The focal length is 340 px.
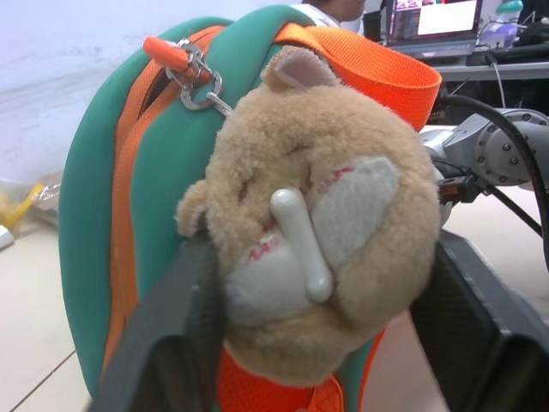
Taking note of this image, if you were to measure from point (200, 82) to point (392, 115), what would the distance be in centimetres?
6.9

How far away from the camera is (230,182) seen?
0.081 meters

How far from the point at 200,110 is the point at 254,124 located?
0.037 meters

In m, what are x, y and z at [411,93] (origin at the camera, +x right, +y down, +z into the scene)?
(0.055, -0.046, 0.135)

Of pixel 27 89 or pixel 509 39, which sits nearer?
pixel 27 89

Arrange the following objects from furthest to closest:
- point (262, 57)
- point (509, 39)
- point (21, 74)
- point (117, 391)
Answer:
point (509, 39)
point (21, 74)
point (262, 57)
point (117, 391)

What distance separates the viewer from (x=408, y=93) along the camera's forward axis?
0.135m

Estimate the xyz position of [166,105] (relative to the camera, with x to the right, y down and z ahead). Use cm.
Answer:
(-3.9, -3.6, 12.0)

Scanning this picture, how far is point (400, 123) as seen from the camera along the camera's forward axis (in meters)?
0.077

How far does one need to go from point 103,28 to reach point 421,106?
835 millimetres

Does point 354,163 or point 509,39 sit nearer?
point 354,163

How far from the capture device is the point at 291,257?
7.5 cm

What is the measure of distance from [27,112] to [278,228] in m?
0.762

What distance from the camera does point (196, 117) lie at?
111mm

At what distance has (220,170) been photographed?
0.083 metres

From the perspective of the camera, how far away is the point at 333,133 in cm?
7.7

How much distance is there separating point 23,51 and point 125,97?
0.695 m

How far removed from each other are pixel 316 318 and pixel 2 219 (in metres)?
0.642

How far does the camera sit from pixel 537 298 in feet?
0.997

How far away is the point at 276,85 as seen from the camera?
0.086m

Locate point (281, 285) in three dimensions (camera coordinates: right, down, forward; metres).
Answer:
(0.002, 0.017, 0.074)

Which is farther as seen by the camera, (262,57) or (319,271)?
(262,57)

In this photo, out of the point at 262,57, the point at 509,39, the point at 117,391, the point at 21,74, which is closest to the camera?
the point at 117,391
